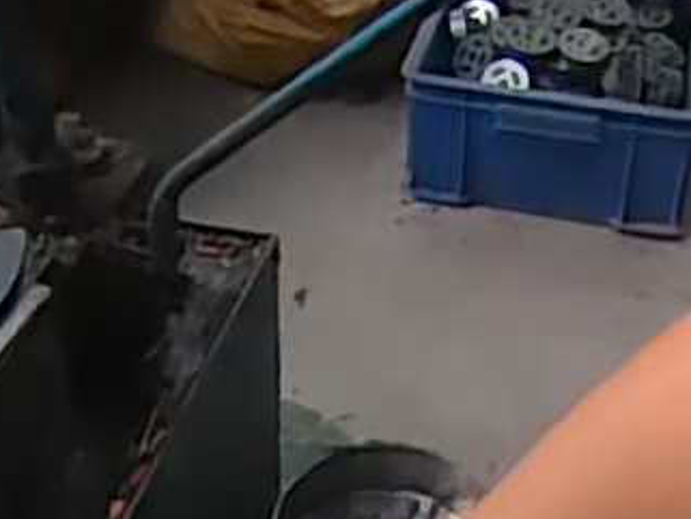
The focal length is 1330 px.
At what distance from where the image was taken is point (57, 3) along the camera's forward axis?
5.188 ft

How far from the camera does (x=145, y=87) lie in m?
1.75

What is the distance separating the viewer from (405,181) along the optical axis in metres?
1.45

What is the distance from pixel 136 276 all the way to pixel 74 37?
3.168 feet

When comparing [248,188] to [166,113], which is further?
[166,113]

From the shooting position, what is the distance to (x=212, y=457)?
0.89m

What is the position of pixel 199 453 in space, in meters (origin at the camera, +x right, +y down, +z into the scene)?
(-0.092, 0.124, 0.885)

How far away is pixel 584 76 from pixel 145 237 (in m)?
0.76

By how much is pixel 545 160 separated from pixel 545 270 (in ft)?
0.40

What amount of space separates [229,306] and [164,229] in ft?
0.46

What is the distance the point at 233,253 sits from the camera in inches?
35.18

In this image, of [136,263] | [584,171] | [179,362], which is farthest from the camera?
[584,171]

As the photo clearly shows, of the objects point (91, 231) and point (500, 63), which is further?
point (500, 63)

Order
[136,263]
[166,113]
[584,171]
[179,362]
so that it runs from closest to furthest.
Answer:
[136,263], [179,362], [584,171], [166,113]

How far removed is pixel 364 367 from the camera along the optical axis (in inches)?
46.08

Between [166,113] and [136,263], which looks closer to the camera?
[136,263]

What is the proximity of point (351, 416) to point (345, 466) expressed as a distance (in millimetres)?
328

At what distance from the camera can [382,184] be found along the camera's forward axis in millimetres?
1504

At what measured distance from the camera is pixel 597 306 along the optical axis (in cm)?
124.8

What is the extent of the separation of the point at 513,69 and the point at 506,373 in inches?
13.88

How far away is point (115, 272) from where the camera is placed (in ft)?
2.42

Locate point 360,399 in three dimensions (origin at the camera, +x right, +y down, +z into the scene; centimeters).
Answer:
(1.4, 11.8, 114.8)

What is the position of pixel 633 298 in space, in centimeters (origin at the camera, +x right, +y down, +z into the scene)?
(27.2, 3.7, 124.7)
